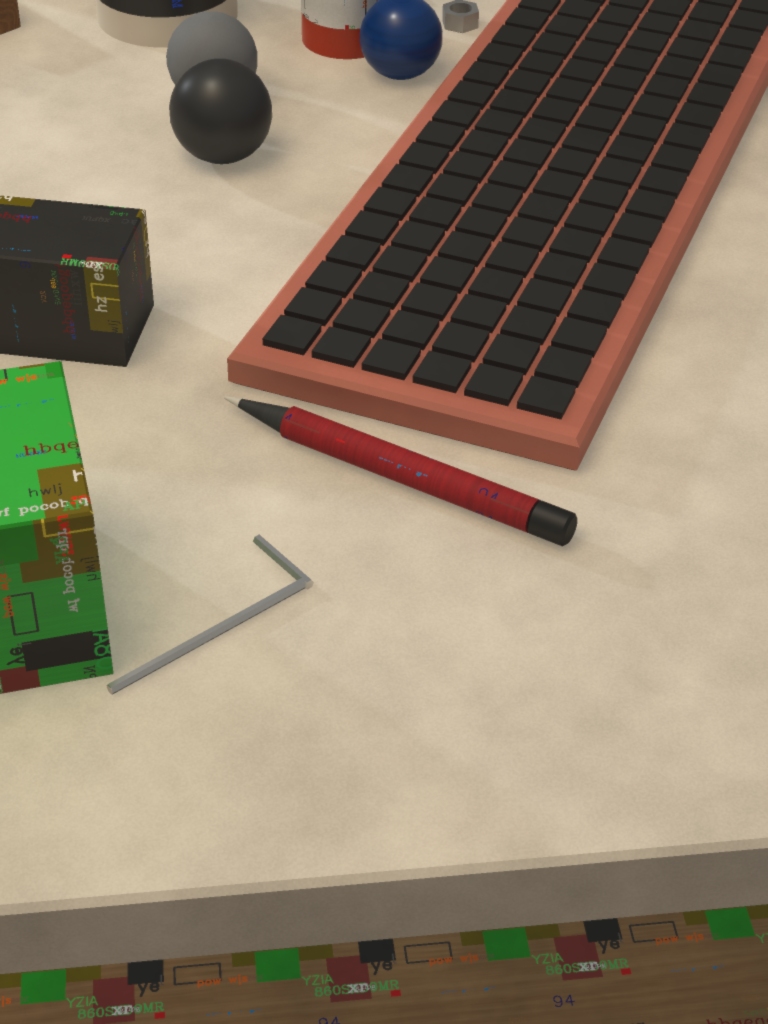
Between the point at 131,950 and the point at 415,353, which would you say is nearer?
the point at 131,950

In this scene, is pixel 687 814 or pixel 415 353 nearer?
pixel 687 814

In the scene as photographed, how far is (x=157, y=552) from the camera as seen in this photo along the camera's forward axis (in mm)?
582

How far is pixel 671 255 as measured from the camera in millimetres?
690

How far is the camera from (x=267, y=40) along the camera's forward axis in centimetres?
84.7

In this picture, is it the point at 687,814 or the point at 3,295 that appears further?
the point at 3,295

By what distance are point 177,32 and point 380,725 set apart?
14.91 inches

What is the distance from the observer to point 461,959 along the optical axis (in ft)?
5.11

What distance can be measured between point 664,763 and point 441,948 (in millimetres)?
1091

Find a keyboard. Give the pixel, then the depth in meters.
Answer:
(521, 226), 0.698 meters

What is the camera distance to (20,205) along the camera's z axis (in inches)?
25.83

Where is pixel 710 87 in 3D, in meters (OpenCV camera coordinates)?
(0.141, -0.183, 0.782)

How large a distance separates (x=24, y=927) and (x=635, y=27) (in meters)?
0.53

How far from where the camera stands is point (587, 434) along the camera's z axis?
61.3 centimetres

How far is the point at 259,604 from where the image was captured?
0.56m

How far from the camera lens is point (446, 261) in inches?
26.73

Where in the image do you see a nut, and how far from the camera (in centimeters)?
(460, 16), 84.9 centimeters

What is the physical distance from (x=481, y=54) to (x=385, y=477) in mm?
277

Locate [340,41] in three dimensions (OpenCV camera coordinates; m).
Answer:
(-0.020, -0.215, 0.828)
